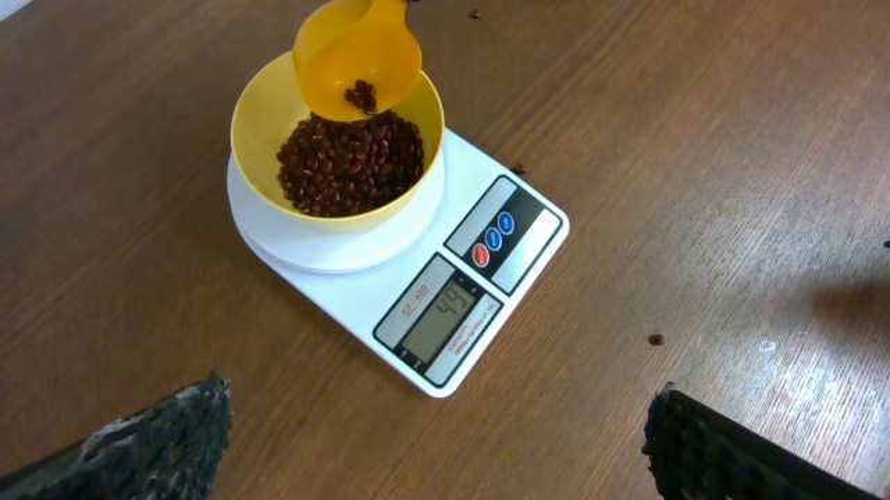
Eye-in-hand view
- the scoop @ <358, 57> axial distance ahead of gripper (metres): 0.168
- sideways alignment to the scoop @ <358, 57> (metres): 0.042 left
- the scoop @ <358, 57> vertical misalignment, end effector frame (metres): 0.060 up
